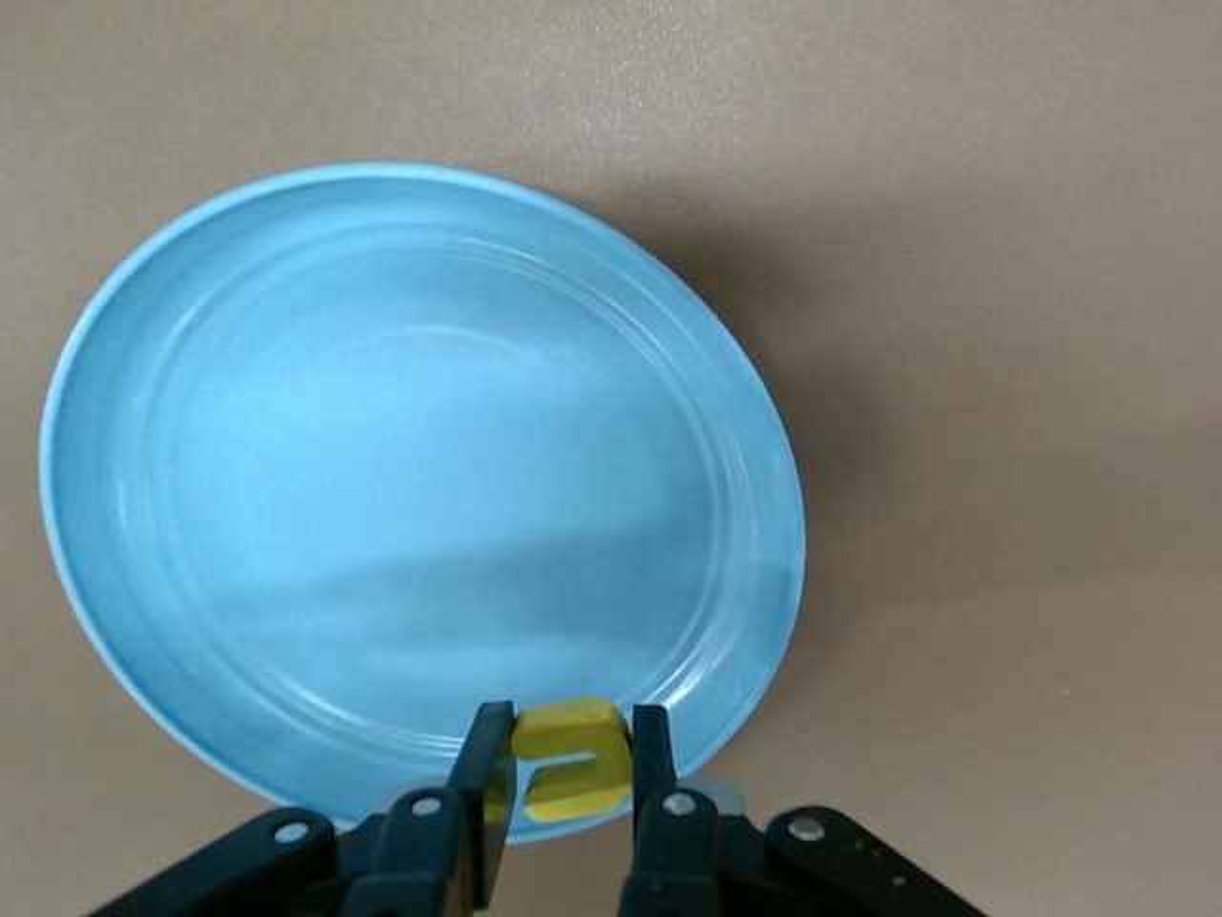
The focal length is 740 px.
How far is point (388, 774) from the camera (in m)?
0.23
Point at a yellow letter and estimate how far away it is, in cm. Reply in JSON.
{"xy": [568, 726], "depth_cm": 14.8}
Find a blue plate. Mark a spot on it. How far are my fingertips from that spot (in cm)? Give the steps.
Where the fingertips would meet: at (570, 746), depth ≈ 16.4 cm
Blue plate: at (289, 480), depth ≈ 20.7 cm
Forward = object depth - fingertip depth = 20.7 - 16.4 = 4.3 cm
Right of the fingertips ≈ -8.2 cm
Down from the fingertips ≈ -5.8 cm
Total distance = √(forward² + right² + down²) = √(4.3² + (-8.2)² + (-5.8)²) = 10.9 cm
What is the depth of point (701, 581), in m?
0.21
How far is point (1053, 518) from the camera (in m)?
0.21
